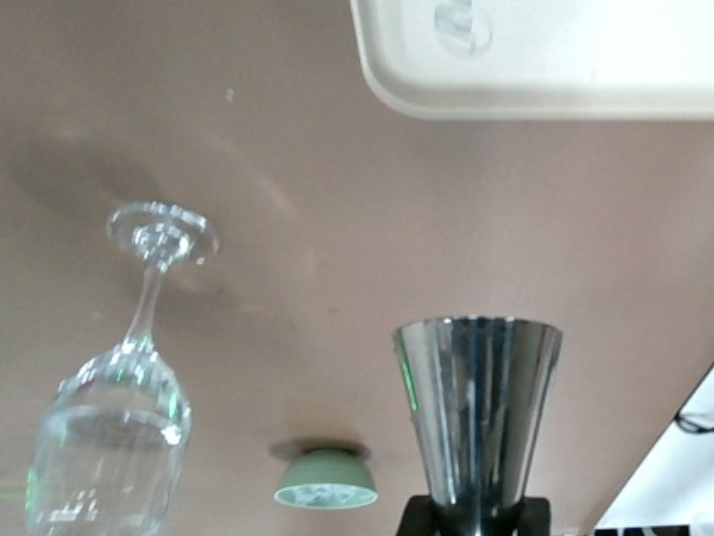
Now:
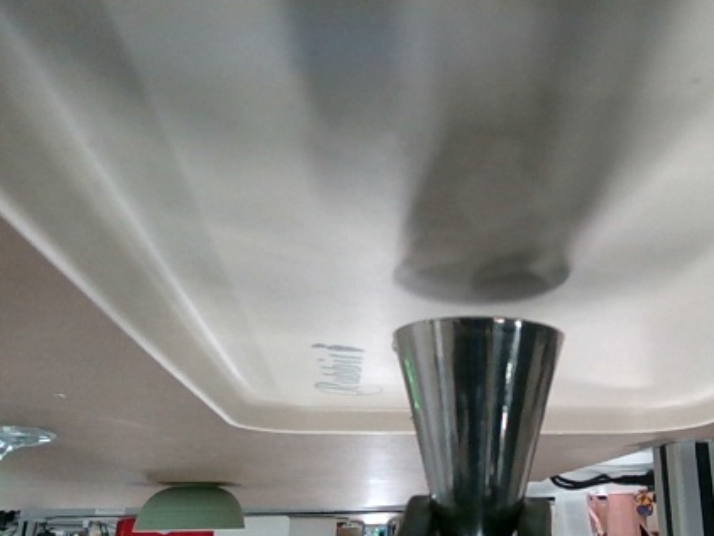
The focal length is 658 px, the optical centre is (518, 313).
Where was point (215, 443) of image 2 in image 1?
[350, 274]
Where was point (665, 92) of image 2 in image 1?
out of view
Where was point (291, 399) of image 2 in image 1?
[416, 77]
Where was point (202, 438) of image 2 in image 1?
[338, 258]
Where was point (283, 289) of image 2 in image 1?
out of view
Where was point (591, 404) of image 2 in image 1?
[686, 84]
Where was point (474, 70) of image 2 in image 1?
out of view
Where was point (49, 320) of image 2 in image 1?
out of view
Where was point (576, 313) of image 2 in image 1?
out of view
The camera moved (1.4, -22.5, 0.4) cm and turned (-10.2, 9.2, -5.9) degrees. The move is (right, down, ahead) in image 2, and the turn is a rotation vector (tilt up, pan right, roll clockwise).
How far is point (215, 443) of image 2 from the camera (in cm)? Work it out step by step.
In image 1: (350, 274)
Lens distortion: small
Without the rotation = (350, 274) rotated by (10.2, -9.2, 5.9) degrees = (236, 123)
Shift in y = 123 − 443 = -320 px
Pixels from centre = 123 − 313 = -190 px
Depth = (focal length × move down − pixels from centre × move ahead) ÷ shift = (658 × (-22.5) − (-190) × 0.4) ÷ (-320) = (-14805 − (-76)) ÷ (-320) = -14729 ÷ (-320) = 46.0 cm
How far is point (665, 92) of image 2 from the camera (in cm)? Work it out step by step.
In image 1: out of view, so can't triangulate
Depth ≈ 9.2 cm
